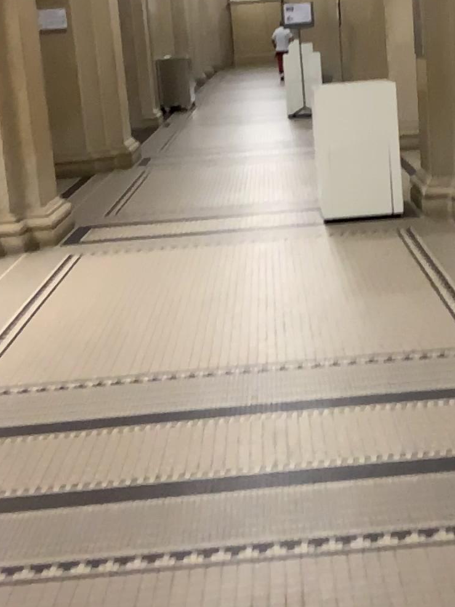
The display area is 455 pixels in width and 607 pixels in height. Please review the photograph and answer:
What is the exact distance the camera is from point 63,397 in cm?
423

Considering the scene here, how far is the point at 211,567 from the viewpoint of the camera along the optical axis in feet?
9.31

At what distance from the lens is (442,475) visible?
3.20 meters

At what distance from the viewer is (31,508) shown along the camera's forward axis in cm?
330

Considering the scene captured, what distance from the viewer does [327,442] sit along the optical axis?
139 inches

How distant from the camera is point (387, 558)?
2779 mm

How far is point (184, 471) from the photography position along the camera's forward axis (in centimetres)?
343

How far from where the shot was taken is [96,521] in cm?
316
